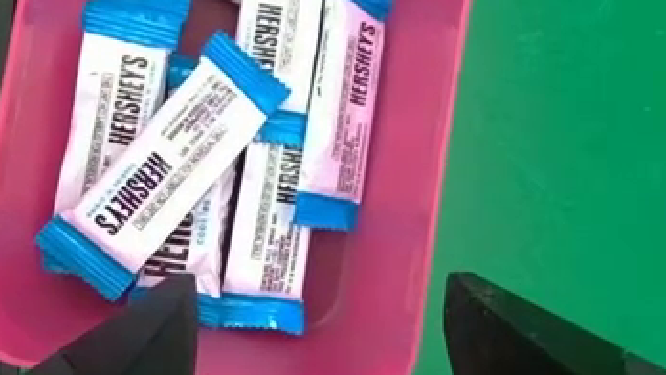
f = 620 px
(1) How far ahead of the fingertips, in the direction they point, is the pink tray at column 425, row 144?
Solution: 3.6 in in the pointing direction.
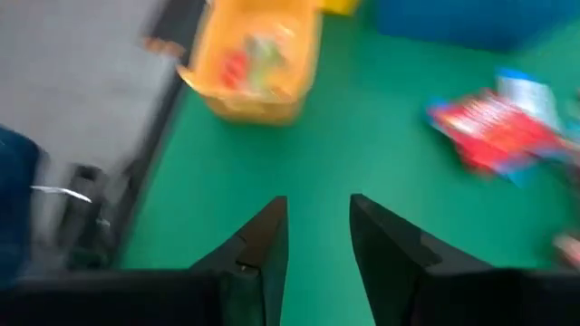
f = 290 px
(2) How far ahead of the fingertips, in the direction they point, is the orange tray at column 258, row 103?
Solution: 6.0 in in the pointing direction.
